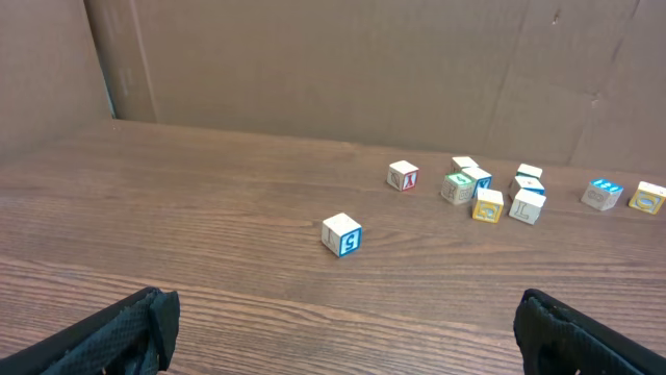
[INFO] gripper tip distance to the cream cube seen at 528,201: 40.4 cm.
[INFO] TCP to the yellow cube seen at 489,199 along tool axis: 29.7 cm.
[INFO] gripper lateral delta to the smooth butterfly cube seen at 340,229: Right 0.6 cm.
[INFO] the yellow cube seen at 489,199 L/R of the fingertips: Right.
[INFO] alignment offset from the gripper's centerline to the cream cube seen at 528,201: Right 24.1 cm, down 12.6 cm.
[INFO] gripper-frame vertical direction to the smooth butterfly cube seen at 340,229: Down.
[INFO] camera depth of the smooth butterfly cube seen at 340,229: 34.9 cm.
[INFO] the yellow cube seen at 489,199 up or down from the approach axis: Down.
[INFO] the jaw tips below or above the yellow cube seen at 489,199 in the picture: Below.
